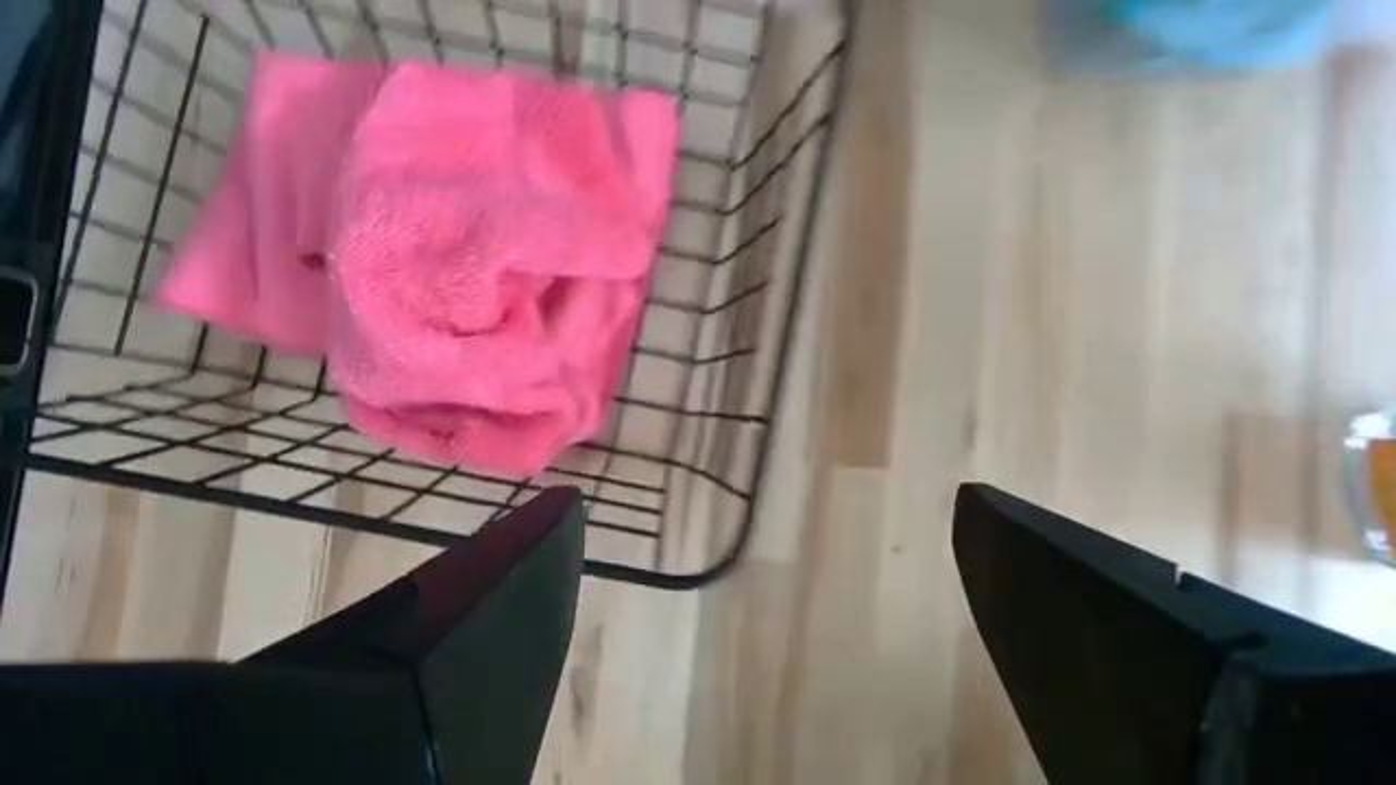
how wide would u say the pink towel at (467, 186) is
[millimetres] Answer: Approximately 195 millimetres
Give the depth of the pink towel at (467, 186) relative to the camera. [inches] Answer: Approximately 10.7 inches
